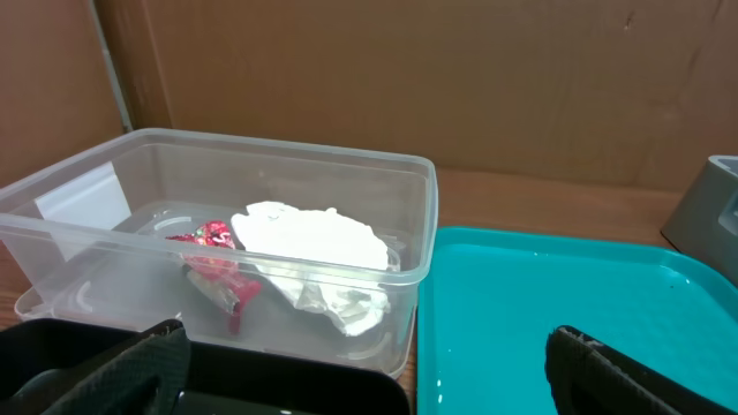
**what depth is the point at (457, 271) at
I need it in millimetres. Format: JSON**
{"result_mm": 379}

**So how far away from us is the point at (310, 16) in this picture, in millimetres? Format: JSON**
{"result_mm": 537}

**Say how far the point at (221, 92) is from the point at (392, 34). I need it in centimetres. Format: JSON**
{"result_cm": 29.8}

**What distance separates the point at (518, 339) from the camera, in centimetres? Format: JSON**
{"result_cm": 30.6}

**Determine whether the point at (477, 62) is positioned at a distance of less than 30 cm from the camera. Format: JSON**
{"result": false}

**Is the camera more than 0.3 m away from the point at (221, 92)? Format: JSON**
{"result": true}

